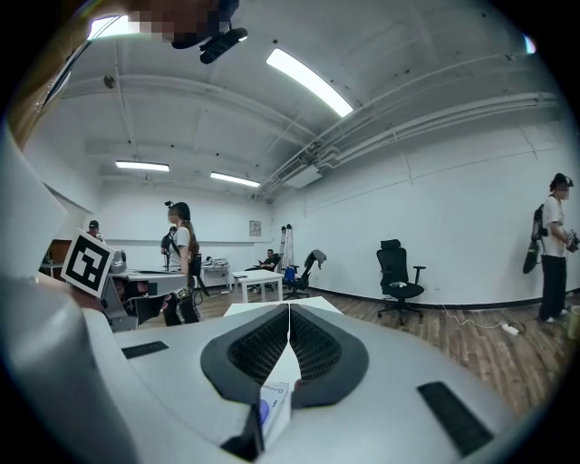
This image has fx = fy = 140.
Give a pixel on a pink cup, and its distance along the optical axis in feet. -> pink cup not found
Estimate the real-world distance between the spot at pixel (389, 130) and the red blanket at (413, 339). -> not in view
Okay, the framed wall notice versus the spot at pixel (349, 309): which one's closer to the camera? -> the spot at pixel (349, 309)
